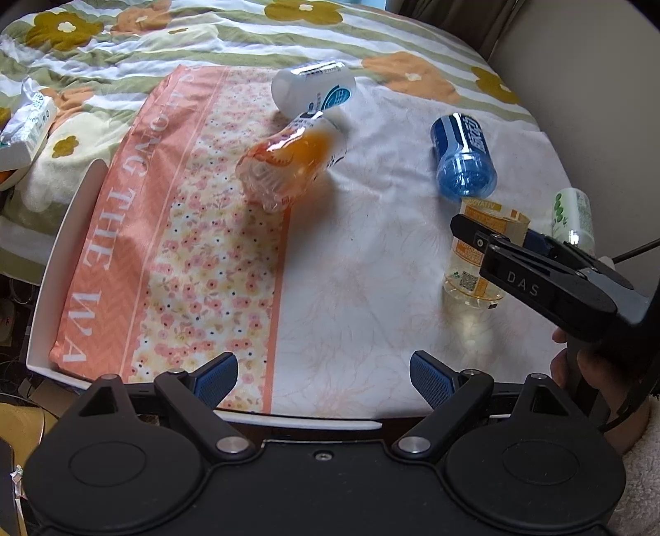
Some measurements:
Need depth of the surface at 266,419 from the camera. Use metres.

It's roughly 0.192 metres from the lens.

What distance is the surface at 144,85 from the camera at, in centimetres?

The surface at 144,85 sits about 52.6 centimetres away.

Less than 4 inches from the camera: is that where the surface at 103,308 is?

Nope.

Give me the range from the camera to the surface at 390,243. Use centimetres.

It's roughly 26.9 centimetres from the lens.

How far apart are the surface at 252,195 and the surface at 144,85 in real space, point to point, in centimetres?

My estimate is 61.9 centimetres.

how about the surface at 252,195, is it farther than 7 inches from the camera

Yep.

